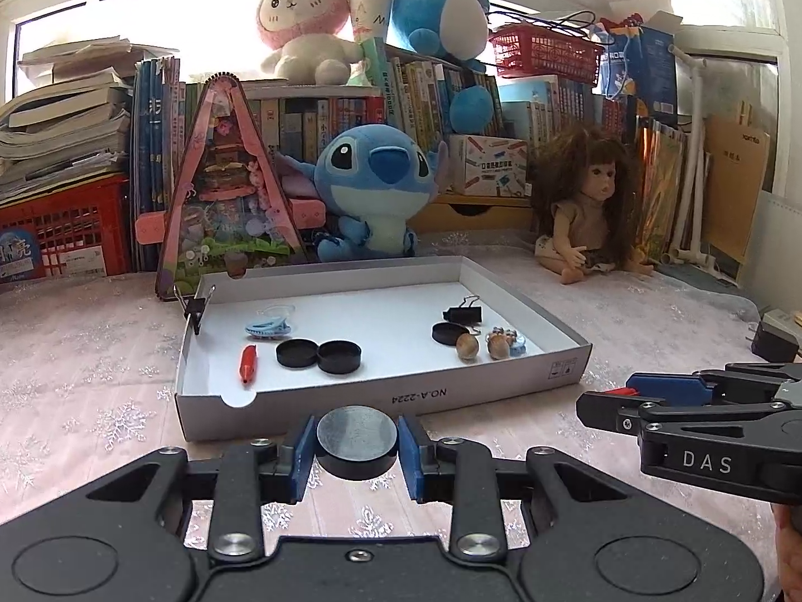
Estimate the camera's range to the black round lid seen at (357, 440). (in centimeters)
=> about 12.9 centimeters
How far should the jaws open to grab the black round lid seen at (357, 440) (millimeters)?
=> about 25 millimeters
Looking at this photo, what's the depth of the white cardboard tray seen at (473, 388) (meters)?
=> about 0.267 meters
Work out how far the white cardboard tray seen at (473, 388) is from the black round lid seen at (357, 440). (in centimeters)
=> about 15.8 centimeters
